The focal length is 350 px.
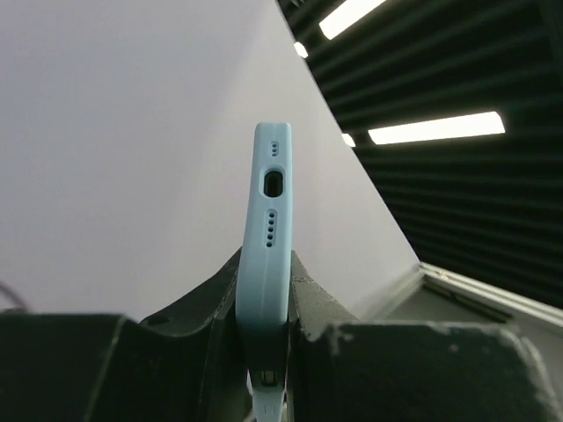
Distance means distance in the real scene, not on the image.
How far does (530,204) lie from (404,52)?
118.4cm

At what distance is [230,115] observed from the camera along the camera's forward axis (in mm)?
800

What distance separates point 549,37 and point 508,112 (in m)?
0.456

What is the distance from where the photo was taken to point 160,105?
0.741m

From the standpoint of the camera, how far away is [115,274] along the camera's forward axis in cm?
74.5

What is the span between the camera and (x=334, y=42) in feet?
8.445

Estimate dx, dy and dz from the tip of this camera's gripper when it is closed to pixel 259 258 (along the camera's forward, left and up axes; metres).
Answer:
(-0.059, 0.000, 0.006)

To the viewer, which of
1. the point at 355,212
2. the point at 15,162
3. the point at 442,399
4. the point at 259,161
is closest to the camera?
the point at 442,399

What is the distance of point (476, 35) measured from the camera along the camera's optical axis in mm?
1679

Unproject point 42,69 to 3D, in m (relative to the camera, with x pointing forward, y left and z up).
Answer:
(0.656, 0.455, 0.280)

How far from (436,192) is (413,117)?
0.636m

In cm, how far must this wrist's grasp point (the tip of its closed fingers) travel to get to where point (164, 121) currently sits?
68.3

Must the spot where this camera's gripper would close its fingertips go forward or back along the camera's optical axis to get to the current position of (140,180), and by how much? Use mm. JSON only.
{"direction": "forward", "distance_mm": 594}

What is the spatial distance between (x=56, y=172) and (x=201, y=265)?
0.356 metres

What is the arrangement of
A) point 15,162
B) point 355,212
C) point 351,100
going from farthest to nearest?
point 351,100, point 355,212, point 15,162

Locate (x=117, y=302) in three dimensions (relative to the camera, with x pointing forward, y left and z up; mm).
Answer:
(753, 356, -193)

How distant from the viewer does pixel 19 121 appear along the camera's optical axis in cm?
65.3

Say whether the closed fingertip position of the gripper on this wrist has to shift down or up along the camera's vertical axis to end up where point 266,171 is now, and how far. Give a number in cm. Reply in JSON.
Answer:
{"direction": "up", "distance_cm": 3.1}

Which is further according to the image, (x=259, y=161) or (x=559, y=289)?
(x=559, y=289)

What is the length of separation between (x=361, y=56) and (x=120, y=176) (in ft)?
7.163

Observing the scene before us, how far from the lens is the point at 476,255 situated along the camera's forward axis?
2.876 m

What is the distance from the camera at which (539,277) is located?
2.420 meters

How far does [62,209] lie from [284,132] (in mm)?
728

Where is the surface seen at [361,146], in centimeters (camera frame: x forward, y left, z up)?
(312.7, -74.4, 62.0)

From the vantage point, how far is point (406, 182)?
9.479 feet

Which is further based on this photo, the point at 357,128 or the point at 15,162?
the point at 357,128

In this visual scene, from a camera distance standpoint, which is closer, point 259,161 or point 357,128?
point 259,161
